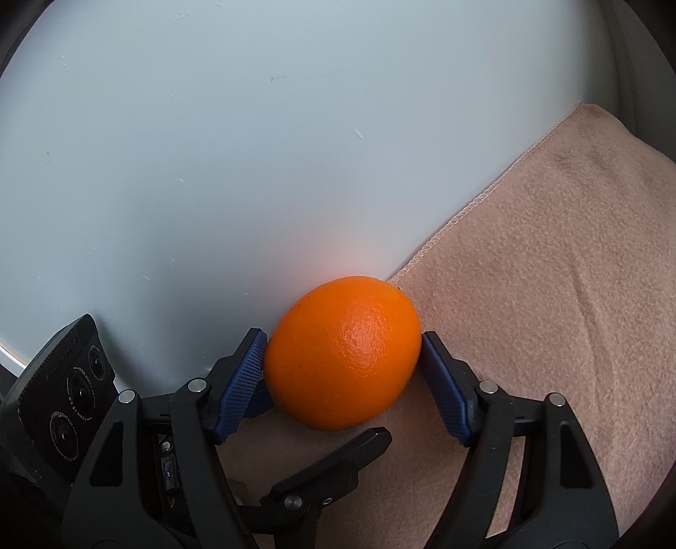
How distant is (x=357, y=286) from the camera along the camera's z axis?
0.293 ft

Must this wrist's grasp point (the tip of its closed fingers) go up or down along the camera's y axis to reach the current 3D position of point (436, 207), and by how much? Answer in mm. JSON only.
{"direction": "up", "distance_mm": 59}

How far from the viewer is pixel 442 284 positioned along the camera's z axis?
0.309 feet

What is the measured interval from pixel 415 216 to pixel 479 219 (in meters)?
0.028

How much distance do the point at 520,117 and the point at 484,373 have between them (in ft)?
0.344

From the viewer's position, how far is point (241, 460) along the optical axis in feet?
0.340

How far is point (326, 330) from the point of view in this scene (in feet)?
0.270

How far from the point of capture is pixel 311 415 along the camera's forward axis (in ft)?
0.269

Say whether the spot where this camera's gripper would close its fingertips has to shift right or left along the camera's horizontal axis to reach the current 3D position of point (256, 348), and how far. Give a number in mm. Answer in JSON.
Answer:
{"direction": "left", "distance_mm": 33}

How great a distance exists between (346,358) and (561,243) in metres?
0.090

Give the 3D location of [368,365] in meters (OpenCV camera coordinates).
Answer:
(0.009, 0.032, 0.079)

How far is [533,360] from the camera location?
63 millimetres

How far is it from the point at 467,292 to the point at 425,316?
0.018 m

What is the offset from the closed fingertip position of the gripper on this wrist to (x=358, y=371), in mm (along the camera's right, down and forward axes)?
(5, -3, -50)

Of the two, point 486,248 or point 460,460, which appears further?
point 486,248

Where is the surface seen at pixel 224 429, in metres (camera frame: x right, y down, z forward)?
(-0.033, 0.046, 0.059)

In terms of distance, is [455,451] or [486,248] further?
[486,248]

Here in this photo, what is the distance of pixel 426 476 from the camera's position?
0.065 meters

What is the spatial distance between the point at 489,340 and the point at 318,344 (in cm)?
5.9

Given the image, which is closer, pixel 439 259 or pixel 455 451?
pixel 455 451

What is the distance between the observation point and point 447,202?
9.3cm

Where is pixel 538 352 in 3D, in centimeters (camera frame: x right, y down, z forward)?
(6.5, 2.8, 6.3)

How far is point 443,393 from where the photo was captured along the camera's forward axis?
0.070 metres

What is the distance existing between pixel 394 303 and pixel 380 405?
0.037 metres

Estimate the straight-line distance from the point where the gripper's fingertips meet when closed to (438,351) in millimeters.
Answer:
59
